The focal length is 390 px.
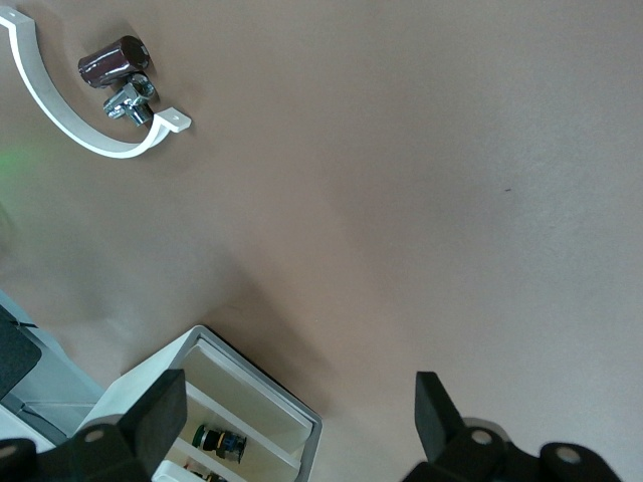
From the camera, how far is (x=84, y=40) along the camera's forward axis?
0.36 metres

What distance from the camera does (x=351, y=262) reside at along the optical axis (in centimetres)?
43.6

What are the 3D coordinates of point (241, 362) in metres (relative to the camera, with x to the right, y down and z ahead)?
(-0.130, 0.183, 0.611)

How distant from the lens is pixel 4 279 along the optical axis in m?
0.69

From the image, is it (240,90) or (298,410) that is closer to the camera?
(240,90)

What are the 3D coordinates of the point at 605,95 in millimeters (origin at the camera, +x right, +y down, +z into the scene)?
(199, -106, 273)

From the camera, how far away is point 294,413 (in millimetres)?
646

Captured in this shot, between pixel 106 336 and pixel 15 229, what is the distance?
9.45 inches

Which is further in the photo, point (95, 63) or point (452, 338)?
point (452, 338)

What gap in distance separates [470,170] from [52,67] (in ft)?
1.39

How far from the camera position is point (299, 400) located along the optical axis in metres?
0.66

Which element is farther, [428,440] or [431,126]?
[431,126]

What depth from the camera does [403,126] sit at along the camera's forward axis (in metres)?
0.33

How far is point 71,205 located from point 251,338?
1.009ft

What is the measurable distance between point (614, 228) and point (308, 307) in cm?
33.3

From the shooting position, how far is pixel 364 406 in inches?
23.99

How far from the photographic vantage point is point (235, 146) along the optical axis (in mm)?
387

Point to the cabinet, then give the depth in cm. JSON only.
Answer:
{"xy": [256, 397], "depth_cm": 63.8}
